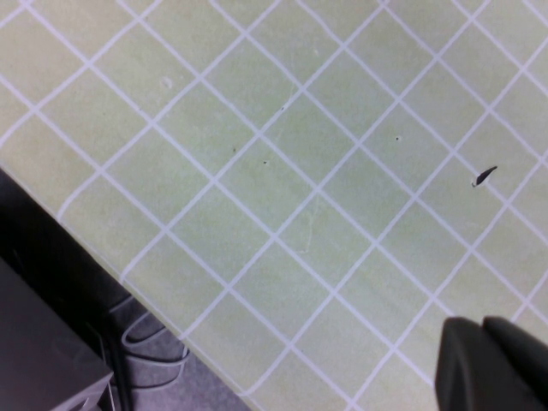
What depth would a depth sensor at the camera report for the surface at [223, 366]? [inches] The distance between the camera and the surface at [223, 366] comes out to 11.6 inches.
What depth would a depth sensor at the camera report for the surface at [434, 123]? [inches] Judging by eye, the surface at [434, 123] is 13.3 inches from the camera.
The surface at [335, 338] — depth? [inches] In camera coordinates, the surface at [335, 338] has a depth of 12.2 inches.
So how far is the surface at [434, 123] from the surface at [362, 32]? [inches] The distance separating the surface at [434, 123] and the surface at [362, 32] is roughly 3.0 inches.
Where along the depth axis is the surface at [364, 147], counting from the camera? [inches] Along the camera's viewing axis, the surface at [364, 147] is 12.9 inches out.
If you measured straight from the surface at [109, 24] to the surface at [364, 147] with a ruler, what would you get? [inches] The surface at [364, 147] lies at a distance from the surface at [109, 24] of about 6.7 inches.
Where along the depth axis is the surface at [362, 32], counting from the camera? [inches] In camera coordinates, the surface at [362, 32] has a depth of 13.3 inches.
